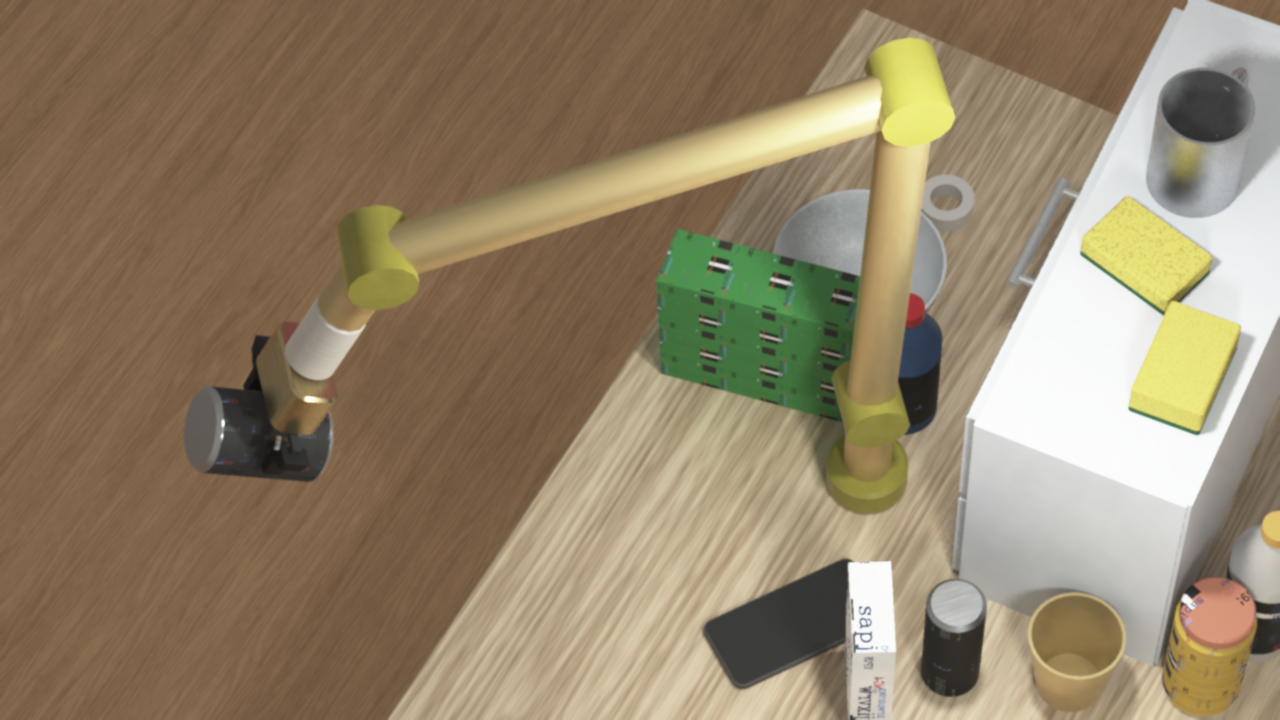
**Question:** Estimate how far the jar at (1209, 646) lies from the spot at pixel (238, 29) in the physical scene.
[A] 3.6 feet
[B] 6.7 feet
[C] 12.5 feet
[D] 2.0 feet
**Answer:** B

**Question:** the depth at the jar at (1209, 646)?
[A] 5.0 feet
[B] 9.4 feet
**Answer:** B

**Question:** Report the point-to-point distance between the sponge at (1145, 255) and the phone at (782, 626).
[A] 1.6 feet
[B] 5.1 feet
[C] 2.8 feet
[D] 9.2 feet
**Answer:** A

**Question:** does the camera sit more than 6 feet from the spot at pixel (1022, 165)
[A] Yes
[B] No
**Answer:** A

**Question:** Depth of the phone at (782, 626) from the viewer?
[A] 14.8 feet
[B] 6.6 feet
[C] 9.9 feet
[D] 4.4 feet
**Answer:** C

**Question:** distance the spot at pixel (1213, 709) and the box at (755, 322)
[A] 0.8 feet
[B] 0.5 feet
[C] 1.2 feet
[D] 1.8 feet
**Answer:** D

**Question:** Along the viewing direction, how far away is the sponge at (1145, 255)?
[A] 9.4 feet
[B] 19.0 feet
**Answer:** A

